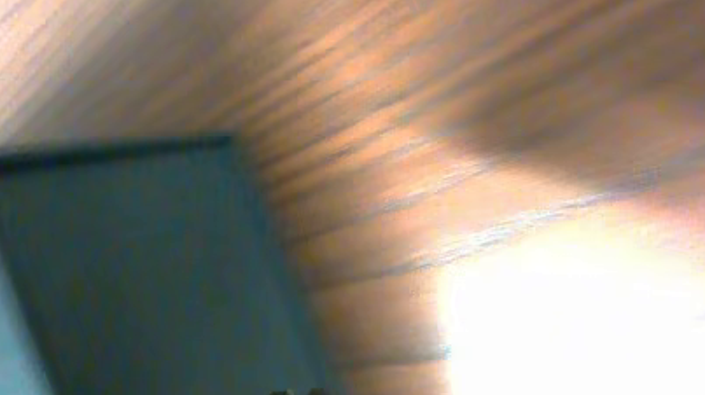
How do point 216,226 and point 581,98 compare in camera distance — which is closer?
point 581,98

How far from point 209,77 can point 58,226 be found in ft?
0.24

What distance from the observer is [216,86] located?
169 millimetres

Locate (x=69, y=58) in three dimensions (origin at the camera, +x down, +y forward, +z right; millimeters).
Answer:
(-51, 198, -103)

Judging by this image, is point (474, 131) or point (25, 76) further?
point (25, 76)

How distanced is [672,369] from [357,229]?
78 millimetres

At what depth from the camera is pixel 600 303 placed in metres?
0.13

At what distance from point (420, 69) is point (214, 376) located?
8.8 cm

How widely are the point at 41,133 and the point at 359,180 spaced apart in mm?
139

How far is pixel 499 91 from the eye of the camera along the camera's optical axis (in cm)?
13.3

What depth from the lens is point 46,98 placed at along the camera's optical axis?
0.680 feet

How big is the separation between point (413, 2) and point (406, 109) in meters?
0.03

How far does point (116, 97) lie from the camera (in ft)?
0.62

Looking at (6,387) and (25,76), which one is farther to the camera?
(25,76)

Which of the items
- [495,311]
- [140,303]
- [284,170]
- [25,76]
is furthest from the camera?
[25,76]

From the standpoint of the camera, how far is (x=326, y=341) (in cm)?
16.5

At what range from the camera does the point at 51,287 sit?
0.344ft

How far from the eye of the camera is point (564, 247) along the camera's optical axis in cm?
13.2

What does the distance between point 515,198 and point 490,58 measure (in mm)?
32

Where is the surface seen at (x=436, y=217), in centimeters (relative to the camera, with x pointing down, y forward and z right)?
(0.5, 14.4, 2.0)

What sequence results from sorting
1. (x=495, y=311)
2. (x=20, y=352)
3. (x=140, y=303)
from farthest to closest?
(x=495, y=311), (x=140, y=303), (x=20, y=352)

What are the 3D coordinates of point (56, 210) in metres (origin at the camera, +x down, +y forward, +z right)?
(0.003, 0.112, -0.061)

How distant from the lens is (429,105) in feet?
0.46
